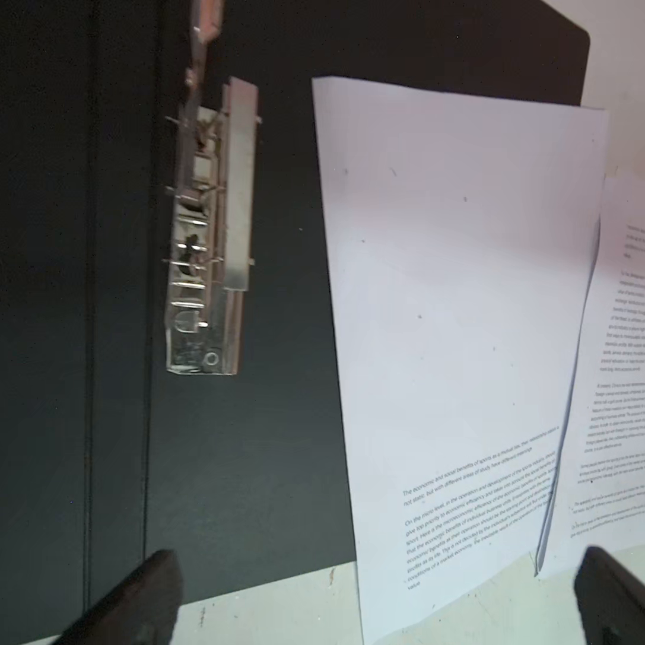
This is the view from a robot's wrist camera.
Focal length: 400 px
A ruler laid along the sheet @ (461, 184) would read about 29.7 cm.
